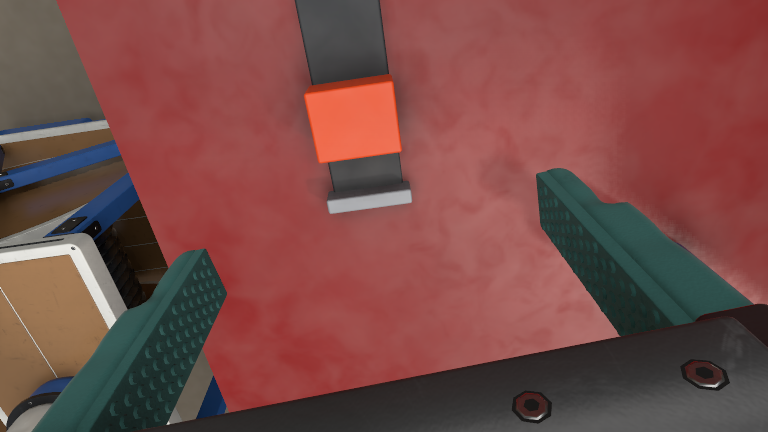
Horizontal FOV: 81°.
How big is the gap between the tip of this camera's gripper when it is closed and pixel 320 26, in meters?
0.203

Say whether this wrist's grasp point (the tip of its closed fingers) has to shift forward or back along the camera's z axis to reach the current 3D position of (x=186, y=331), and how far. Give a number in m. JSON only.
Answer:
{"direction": "back", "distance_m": 0.023}

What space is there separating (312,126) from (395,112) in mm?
55

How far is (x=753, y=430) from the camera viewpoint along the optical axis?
0.047m

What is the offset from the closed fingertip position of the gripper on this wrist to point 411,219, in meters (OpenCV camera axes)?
(0.026, -0.004, 0.219)

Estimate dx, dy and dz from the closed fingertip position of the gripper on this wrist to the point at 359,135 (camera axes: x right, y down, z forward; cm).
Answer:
(-1.3, -6.0, 14.7)

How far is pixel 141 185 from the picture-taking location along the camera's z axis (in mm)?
352

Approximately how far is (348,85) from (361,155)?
0.046m

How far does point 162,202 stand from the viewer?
14.12 inches

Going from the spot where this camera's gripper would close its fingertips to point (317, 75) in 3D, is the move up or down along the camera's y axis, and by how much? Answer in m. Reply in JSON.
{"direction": "up", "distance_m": 0.105}

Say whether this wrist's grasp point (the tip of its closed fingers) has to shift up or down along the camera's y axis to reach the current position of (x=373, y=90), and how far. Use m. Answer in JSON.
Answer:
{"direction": "up", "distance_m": 0.087}

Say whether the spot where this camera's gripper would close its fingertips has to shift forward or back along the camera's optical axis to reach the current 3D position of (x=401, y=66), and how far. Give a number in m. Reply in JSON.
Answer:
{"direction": "forward", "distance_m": 0.165}

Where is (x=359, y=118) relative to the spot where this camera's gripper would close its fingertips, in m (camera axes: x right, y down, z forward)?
(-0.012, -0.070, 0.142)

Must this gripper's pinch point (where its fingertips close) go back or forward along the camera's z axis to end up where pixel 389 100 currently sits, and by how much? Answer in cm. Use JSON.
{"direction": "forward", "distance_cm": 13.8}

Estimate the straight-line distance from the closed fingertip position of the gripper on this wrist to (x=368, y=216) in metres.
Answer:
0.217

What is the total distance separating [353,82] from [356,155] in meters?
0.048

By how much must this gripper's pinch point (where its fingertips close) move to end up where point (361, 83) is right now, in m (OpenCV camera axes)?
(-0.011, -0.092, 0.138)

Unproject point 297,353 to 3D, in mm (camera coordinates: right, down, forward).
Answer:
(-83, 132, 433)

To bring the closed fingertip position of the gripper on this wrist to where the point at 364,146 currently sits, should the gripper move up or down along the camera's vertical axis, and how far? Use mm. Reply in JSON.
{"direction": "up", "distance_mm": 54}

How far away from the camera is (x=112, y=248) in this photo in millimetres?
1006
